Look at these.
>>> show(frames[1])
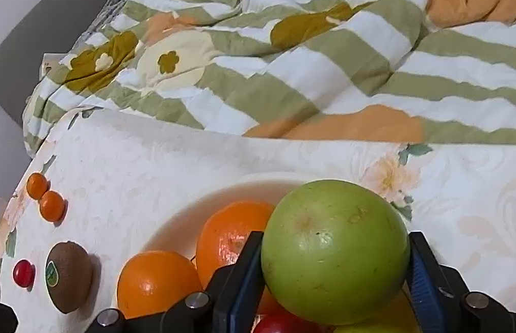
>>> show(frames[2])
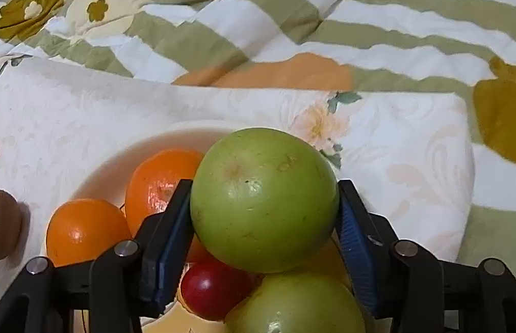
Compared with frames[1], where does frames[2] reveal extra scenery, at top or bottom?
Bottom
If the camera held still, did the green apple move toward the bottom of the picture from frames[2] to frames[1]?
Yes
